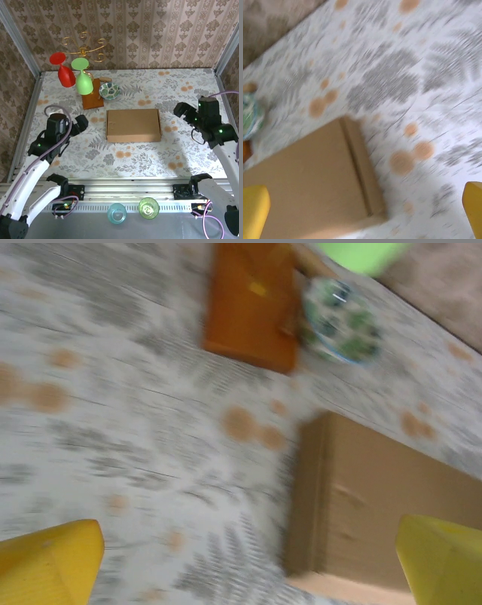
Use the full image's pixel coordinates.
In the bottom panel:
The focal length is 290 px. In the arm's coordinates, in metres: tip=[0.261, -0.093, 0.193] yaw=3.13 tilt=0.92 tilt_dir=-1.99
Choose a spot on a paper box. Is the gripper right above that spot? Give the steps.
Paper box: at (385, 507)
Spot straight below the gripper: (147, 535)
Error right in the image ≈ 0.217 m
Error up in the image ≈ 0.025 m
Image right, in the arm's axes = (cos(yaw), sin(yaw)) = (cos(3.13), sin(3.13)) = (-1.000, 0.012)
Image up, in the arm's axes = (-sin(yaw), cos(yaw)) = (-0.012, -1.000)
Move = error right * image right + error up * image up = 0.217 * (-1.000, 0.012) + 0.025 * (-0.012, -1.000) = (-0.217, -0.022) m
Target = tip + move = (0.261, -0.093) + (-0.217, -0.022) = (0.044, -0.115) m
Length of the move = sqrt((-0.217)^2 + (-0.022)^2) = 0.218 m
Lined up (within 0.02 m)? 0.218 >= 0.02, so no
